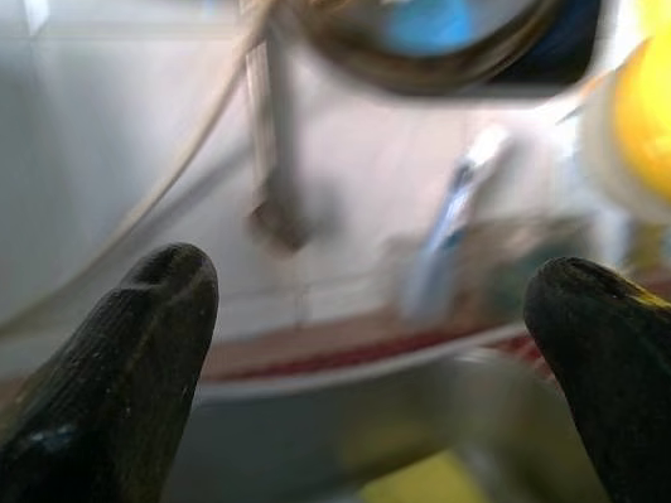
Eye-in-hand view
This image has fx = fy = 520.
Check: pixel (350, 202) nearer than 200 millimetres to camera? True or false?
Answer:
false
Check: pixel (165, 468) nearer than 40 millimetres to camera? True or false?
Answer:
false
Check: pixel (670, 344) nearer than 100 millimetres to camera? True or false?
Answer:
true
